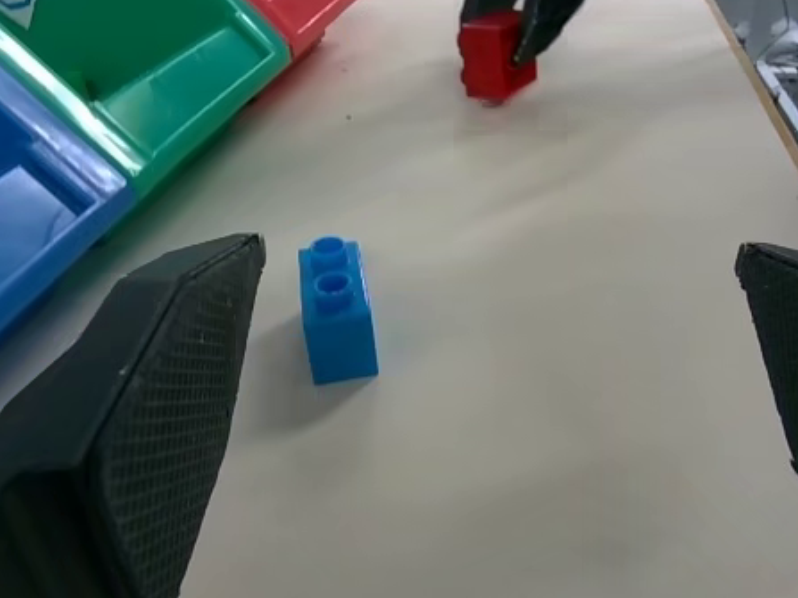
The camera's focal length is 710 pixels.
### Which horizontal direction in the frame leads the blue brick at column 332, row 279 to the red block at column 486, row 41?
Right

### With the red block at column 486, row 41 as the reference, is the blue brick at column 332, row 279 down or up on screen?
Down

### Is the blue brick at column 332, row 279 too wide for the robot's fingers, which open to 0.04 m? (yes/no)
No

